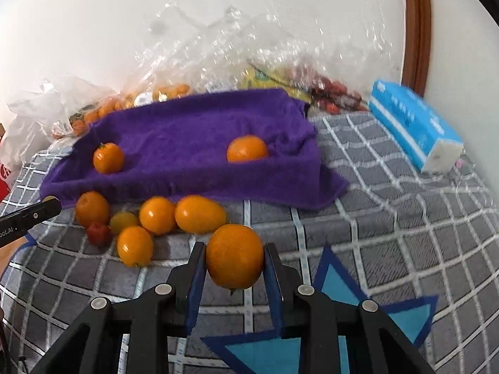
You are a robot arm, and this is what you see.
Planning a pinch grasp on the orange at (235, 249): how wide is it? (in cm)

About 3.0 centimetres

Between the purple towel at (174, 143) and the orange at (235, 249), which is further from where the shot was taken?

The purple towel

